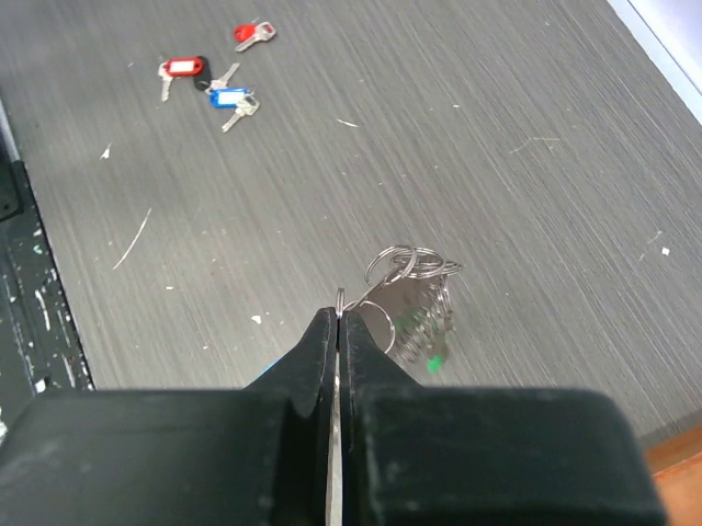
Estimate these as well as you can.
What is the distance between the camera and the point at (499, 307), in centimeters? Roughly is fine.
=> Depth: 43 centimeters.
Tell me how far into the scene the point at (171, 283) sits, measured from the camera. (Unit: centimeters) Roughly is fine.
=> Looks like 47 centimeters.
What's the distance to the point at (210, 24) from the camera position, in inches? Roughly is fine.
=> 21 inches from the camera.
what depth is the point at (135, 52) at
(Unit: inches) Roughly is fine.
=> Close to 21 inches.
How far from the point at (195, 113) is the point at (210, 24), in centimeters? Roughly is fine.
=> roughly 12 centimeters
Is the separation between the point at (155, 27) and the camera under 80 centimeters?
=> yes
